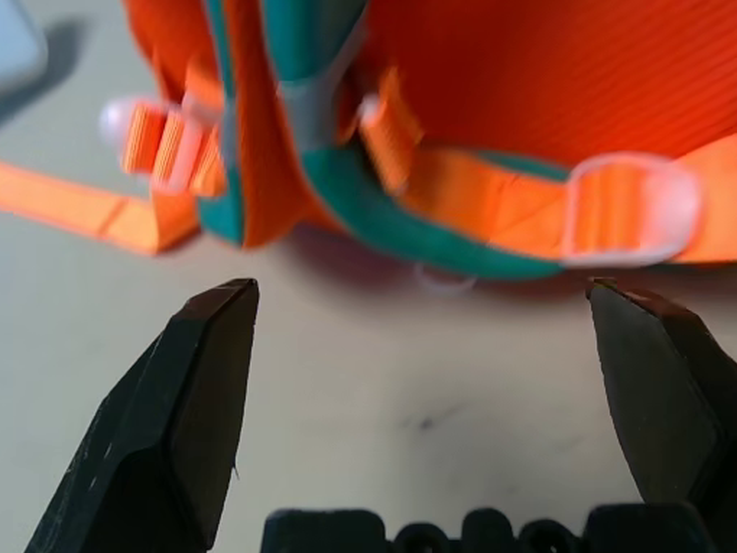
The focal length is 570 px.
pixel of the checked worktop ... Checked worktop not visible
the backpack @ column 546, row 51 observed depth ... 16.3cm
